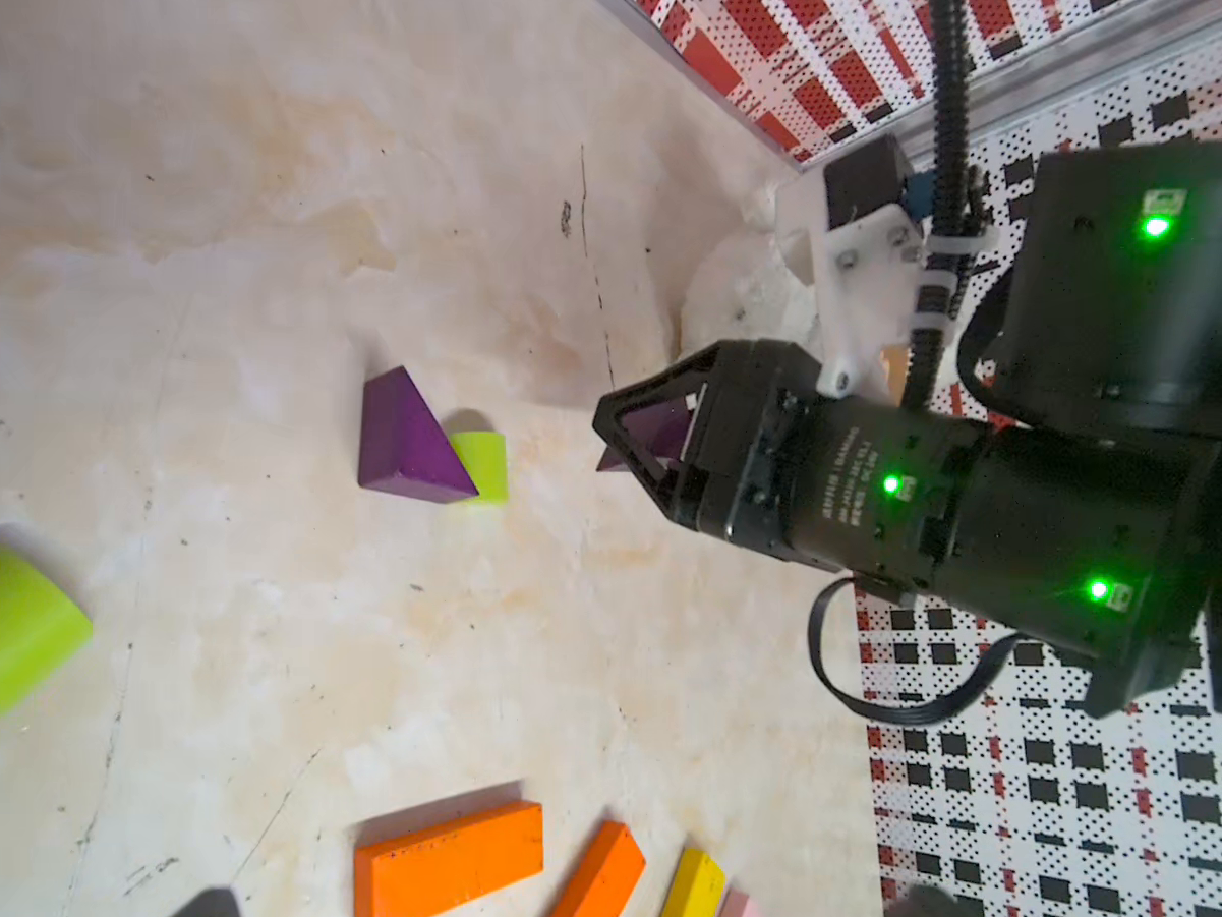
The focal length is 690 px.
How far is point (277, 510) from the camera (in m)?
0.257
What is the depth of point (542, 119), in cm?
38.9
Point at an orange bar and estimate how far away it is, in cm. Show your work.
Position in the image: (422, 873)
Endpoints: (436, 827), (459, 905)
Span in pixels = √((459 - 436)² + (905 - 827)²) = 81 px
Physical span ≈ 3.3 cm
Depth = focal length · physical span / span in pixels = 690 · 3.3 / 81 = 28.1 cm
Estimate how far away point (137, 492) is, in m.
0.224
